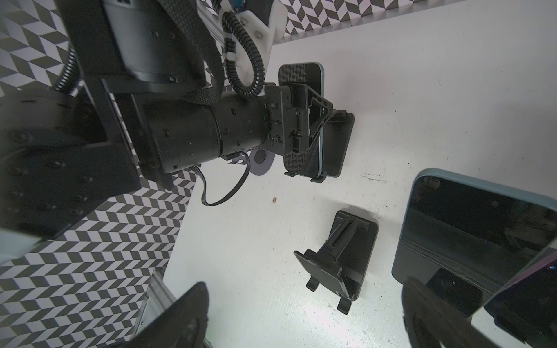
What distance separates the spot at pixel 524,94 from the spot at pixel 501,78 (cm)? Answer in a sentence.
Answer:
distance from the spot at pixel 524,94 to the spot at pixel 501,78 is roughly 3.4 centimeters
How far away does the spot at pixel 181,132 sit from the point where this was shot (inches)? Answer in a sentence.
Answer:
The distance from the camera to the spot at pixel 181,132 is 5.9 inches.
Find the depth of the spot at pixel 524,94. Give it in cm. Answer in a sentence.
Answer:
The z-distance from the camera to the spot at pixel 524,94 is 23.9 centimeters.
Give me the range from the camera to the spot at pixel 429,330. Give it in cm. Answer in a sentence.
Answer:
The z-distance from the camera to the spot at pixel 429,330 is 7.3 centimeters.
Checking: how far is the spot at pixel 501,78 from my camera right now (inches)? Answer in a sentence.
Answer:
The depth of the spot at pixel 501,78 is 10.0 inches.
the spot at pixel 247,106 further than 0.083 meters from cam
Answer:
yes
